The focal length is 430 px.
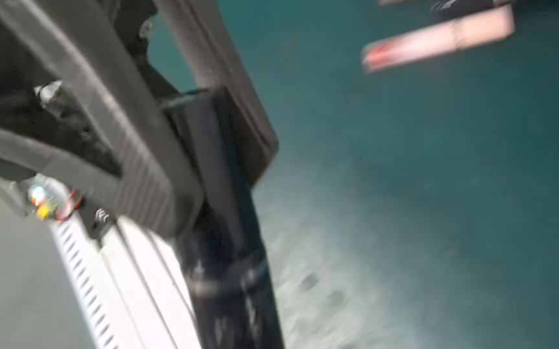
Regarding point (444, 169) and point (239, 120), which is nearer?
point (239, 120)

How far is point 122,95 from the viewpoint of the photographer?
79mm

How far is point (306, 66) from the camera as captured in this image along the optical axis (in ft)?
1.271

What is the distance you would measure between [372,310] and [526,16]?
21.3 centimetres

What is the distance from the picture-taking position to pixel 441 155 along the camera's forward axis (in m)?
0.334

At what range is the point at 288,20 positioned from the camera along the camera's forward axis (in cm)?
40.3

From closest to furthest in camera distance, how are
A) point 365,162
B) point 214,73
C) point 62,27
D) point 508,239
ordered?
point 62,27
point 214,73
point 508,239
point 365,162

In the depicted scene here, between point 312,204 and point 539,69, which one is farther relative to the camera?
point 312,204

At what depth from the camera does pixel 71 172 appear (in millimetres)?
93

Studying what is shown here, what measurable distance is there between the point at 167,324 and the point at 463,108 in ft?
0.959

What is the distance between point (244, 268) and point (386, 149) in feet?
0.894

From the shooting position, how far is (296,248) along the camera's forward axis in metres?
0.363

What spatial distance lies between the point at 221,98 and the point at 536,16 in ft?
1.000

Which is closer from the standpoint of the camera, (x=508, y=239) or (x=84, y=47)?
(x=84, y=47)

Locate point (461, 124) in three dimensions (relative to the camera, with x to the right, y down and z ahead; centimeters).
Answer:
(12.1, -3.4, 33.2)

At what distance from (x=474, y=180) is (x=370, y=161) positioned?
0.067 meters

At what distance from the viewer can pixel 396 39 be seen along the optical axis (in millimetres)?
356

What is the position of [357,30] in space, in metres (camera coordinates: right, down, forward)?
(0.062, -0.112, 0.374)

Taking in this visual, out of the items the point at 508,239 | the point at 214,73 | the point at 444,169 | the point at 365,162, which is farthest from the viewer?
the point at 365,162

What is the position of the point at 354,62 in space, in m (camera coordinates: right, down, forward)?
(0.058, -0.086, 0.370)

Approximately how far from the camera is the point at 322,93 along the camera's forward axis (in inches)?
14.86

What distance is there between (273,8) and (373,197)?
0.190m

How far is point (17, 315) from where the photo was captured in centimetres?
49.0
